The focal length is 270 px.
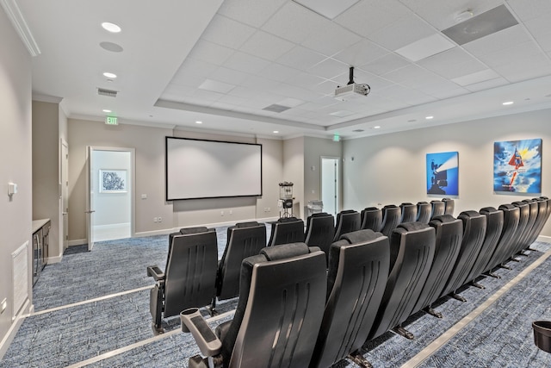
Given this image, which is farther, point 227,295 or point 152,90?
point 152,90

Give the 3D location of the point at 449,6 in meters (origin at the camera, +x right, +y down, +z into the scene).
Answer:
(1.61, -1.64, 2.49)

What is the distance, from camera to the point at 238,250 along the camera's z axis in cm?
261

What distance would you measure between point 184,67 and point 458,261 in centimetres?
410

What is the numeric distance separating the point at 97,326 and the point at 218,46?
10.7 feet

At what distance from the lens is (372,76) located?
417 centimetres

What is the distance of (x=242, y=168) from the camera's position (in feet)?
27.4

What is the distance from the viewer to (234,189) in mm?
8227

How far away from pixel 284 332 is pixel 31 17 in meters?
3.34

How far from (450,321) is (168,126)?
6938 millimetres

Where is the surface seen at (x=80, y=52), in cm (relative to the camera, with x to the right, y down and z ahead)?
(-221, -149, 306)

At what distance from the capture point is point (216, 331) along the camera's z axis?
4.95 feet

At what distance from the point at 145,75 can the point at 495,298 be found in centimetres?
512

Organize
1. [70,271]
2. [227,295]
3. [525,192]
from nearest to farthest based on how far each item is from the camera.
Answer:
[227,295]
[70,271]
[525,192]

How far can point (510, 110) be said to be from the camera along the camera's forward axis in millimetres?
5828

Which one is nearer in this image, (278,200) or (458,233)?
(458,233)

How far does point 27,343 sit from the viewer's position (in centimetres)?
232

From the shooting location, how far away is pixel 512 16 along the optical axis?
2.66 metres

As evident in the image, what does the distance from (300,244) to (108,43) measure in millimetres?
3039

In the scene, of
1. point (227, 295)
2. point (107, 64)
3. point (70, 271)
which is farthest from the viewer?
point (70, 271)

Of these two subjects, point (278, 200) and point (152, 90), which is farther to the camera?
point (278, 200)

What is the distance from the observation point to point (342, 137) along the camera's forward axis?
9477 millimetres

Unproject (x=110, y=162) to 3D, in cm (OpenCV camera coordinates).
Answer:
(-517, -68, 846)
